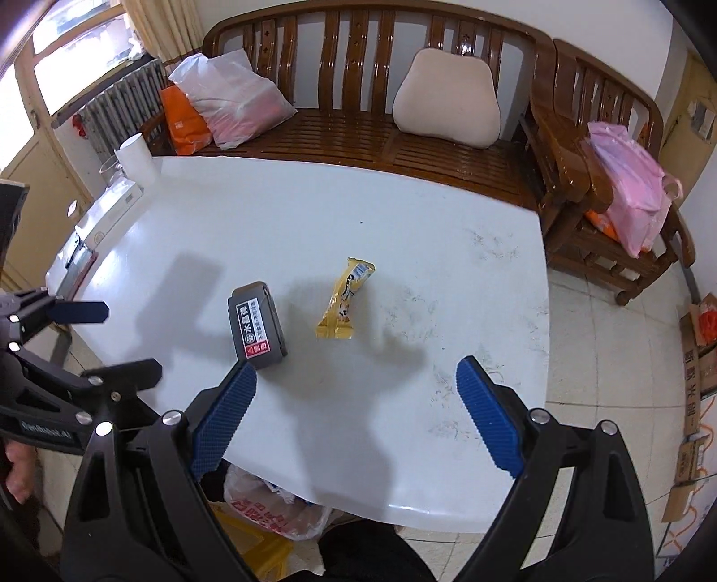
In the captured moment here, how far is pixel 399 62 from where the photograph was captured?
862mm

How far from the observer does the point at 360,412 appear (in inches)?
10.20

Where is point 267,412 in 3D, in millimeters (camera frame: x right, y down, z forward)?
(-96, 132, 259)

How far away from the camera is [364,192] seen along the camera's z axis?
425 millimetres

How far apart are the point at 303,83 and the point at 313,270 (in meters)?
1.214

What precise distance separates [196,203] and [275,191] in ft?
0.527

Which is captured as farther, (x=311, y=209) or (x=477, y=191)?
(x=477, y=191)

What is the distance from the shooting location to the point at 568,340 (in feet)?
2.629

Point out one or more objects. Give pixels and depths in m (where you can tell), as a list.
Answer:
- yellow snack wrapper [345,300]: 0.295 m
- wooden bench [381,134]: 0.945 m
- plastic trash bag [273,506]: 0.470 m
- white table [403,223]: 0.387 m
- white box [112,215]
- dark grey box [256,324]: 0.283 m

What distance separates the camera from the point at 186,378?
0.897ft

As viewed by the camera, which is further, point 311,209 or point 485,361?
point 311,209

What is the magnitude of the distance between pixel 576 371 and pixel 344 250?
96.0 centimetres

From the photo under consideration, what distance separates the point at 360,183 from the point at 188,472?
44.9cm

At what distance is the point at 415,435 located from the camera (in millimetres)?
244

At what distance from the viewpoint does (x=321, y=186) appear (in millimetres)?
436

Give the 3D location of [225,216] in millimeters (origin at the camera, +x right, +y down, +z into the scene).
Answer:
(-221, -118, 408)

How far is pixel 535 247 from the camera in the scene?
1.185 ft

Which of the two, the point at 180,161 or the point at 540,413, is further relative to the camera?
the point at 180,161
